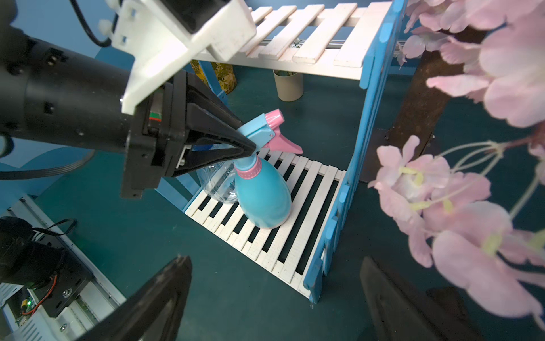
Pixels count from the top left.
| tool-frame planar TCP move to the shelf rack at pixel <362, 60> | right: 2.4 inches, up: 3.5 inches |
| lateral gap from the jaws to the teal egg-shaped spray bottle | left: 0.5 inches |
| axial distance tip to the teal egg-shaped spray bottle | 6.5 inches |
| the shelf rack at pixel <362, 60> forward distance from tips along the gripper's axis | 3.3 inches |
